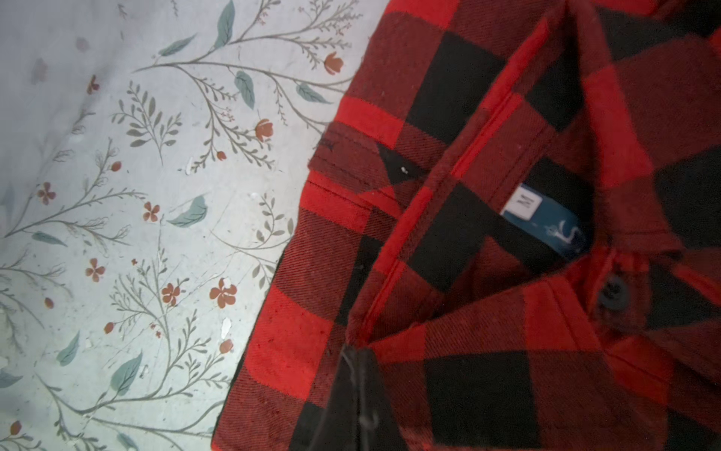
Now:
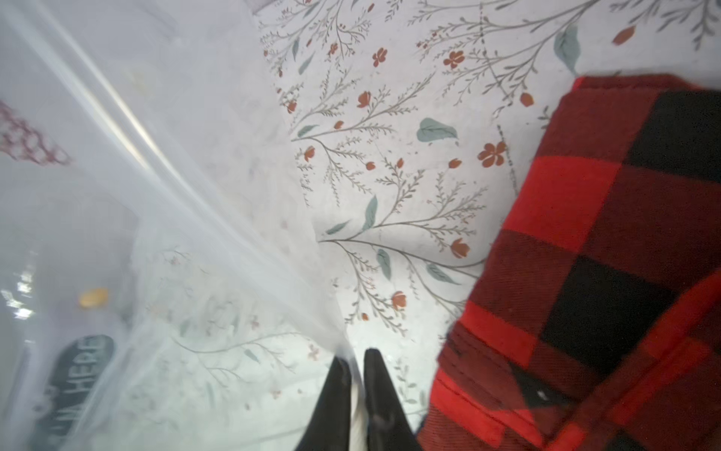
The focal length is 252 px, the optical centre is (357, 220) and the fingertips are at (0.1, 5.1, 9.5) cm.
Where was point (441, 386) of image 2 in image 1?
[312, 186]
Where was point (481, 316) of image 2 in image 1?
[355, 105]
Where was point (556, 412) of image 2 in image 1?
[414, 183]
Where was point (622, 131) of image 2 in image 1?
out of view
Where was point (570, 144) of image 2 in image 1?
out of view
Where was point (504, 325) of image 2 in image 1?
[376, 110]
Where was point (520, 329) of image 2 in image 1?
[390, 114]
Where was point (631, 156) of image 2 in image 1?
out of view
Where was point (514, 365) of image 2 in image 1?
[382, 147]
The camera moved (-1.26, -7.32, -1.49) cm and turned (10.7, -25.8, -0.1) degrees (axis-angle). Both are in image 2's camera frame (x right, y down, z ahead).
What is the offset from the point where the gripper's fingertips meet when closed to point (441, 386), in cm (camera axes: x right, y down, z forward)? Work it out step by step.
Match in image 1: (312, 186)
Lens distortion: small, but non-square pixels can throw off triangulation
Estimated depth ≈ 13.4 cm
Right of the camera ≈ 4.5 cm
Down from the camera ≈ 8.2 cm
From the fingertips = (right, down, depth) − fingertips = (4.5, 8.2, 13.4) − (0.1, 5.1, 9.5) = (4.4, 3.1, 3.9) cm
Between the fingers? no
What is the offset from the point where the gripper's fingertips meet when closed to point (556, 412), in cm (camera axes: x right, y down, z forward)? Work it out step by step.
Match in image 1: (414, 183)
Lens distortion: small, but non-square pixels can throw off triangulation
Estimated depth ≈ 10.8 cm
Right of the camera ≈ 8.6 cm
Down from the camera ≈ 7.7 cm
From the fingertips = (right, down, depth) − fingertips = (8.6, 7.7, 10.8) − (0.1, 5.1, 9.5) = (8.5, 2.6, 1.3) cm
Between the fingers? no
